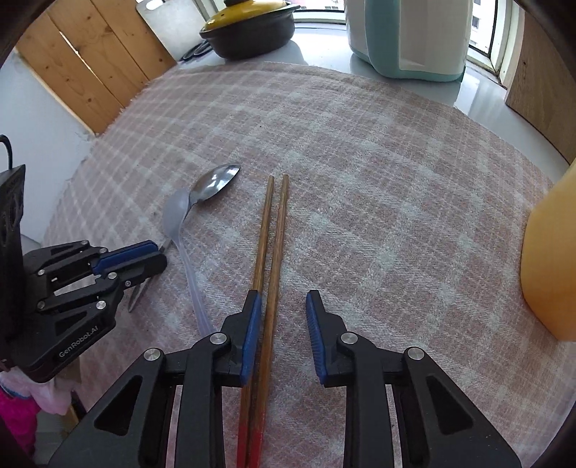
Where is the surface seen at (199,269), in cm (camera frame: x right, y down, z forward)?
(-6.1, 2.1, 15.1)

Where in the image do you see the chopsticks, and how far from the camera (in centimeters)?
[278,252], 13.9 centimeters

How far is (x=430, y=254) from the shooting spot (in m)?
0.117

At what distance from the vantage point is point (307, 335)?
0.119 metres

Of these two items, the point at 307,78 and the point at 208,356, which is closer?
the point at 208,356

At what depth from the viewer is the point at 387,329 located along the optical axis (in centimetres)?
11.0

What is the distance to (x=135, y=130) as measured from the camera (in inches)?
10.63

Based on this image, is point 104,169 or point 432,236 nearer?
point 432,236

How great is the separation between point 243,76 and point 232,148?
149mm

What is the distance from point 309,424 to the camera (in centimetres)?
9.8

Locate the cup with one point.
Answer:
(550, 259)

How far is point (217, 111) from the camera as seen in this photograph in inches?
8.53

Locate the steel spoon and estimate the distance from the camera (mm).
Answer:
[212,183], 168 mm

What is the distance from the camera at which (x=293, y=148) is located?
0.169 m

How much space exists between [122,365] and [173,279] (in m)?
0.107

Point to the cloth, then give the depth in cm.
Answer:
(395, 198), 13.4 cm

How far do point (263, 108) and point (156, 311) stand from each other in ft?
0.699

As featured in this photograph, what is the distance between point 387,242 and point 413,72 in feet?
0.669

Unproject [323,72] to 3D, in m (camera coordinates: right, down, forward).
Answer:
(0.046, -0.195, 0.202)

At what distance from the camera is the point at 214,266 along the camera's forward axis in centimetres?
14.9

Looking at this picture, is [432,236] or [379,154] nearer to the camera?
[432,236]
